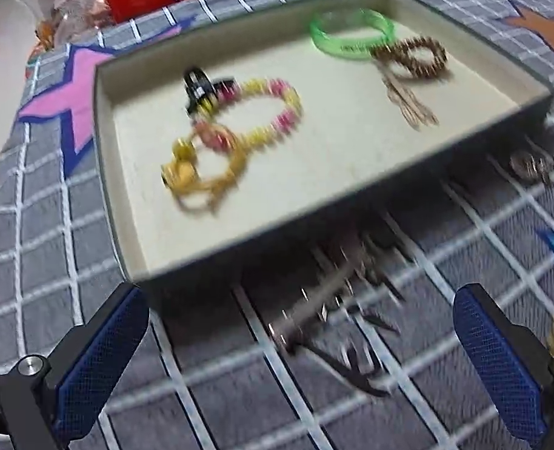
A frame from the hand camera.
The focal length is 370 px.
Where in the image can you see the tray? 490,128
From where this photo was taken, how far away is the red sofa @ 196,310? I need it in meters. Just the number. red sofa not visible
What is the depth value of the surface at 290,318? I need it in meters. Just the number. 0.164
